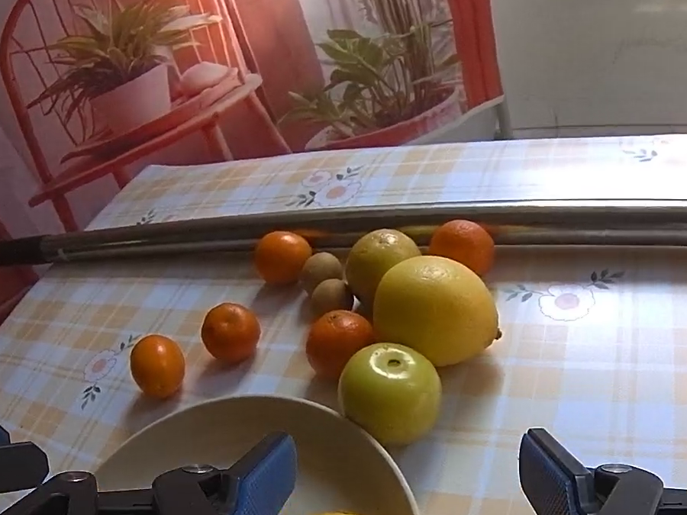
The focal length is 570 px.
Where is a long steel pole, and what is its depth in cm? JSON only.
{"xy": [588, 224], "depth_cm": 31.9}
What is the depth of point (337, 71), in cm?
99.2
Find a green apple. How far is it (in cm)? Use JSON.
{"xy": [389, 391], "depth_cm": 24.6}
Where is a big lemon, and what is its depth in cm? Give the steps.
Pixel: (435, 308)
Opposite edges: (378, 284), (499, 337)
Size in pixels = sqrt((499 - 378)^2 + (337 - 284)^2) = 132 px
Physical size: about 6.5 cm
Depth = focal length * physical size / size in pixels = 570 * 6.5 / 132 = 28.1 cm
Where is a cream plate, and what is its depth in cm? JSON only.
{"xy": [206, 430], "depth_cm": 27.8}
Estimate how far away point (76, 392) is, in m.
0.356
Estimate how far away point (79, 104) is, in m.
0.787
